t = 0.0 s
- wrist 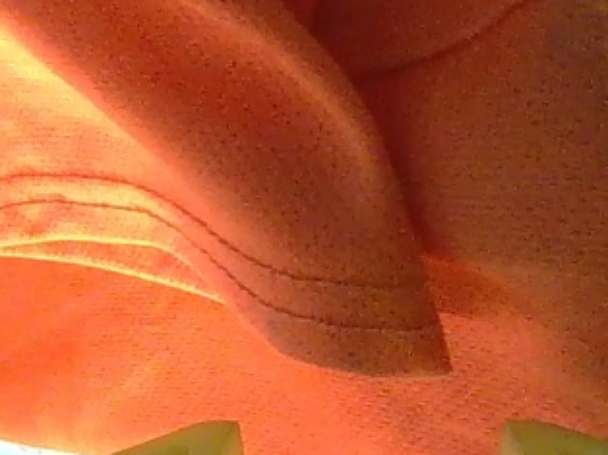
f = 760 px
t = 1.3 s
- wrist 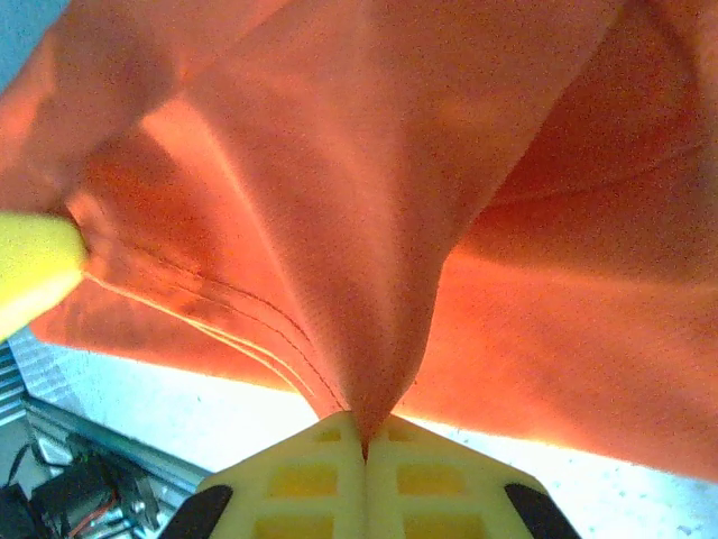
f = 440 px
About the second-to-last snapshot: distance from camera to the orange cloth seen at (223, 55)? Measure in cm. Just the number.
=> 9.6
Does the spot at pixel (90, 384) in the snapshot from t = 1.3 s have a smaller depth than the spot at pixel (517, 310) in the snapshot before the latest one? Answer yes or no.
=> no
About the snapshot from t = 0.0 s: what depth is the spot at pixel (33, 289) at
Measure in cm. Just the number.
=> 18.1
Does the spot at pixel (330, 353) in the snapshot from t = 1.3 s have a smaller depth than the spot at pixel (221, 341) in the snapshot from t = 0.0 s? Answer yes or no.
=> yes
